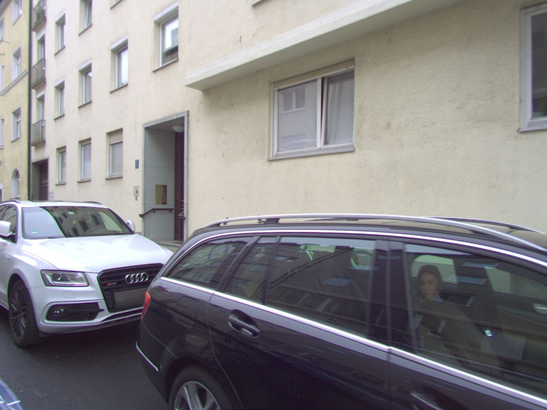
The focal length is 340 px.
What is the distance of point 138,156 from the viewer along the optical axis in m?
9.98

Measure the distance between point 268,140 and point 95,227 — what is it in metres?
3.57

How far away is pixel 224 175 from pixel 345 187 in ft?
9.84

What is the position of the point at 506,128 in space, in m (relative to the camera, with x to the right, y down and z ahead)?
(2.93, -0.93, 4.44)

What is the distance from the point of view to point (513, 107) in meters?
4.39

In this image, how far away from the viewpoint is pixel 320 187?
241 inches

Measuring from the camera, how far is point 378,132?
5443 millimetres

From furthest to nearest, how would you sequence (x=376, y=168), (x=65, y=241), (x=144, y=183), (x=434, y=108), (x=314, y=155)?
(x=144, y=183), (x=314, y=155), (x=376, y=168), (x=434, y=108), (x=65, y=241)

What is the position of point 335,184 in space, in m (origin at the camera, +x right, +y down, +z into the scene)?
(1.06, -0.34, 5.93)

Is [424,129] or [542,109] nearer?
[542,109]

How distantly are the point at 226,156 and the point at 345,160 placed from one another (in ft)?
9.60

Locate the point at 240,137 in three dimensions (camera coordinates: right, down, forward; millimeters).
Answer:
(-706, -1417, 7327)

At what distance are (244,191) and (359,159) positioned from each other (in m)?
2.61

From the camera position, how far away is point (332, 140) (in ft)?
20.7

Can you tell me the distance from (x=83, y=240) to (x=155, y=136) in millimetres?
6316

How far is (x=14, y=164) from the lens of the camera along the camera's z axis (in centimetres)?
1851

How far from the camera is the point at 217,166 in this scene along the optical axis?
308 inches

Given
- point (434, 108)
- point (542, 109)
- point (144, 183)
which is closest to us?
point (542, 109)

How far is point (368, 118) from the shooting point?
18.4 ft

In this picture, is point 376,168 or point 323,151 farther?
point 323,151

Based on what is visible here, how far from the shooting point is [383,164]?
5.42 metres

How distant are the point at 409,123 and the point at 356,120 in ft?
3.37
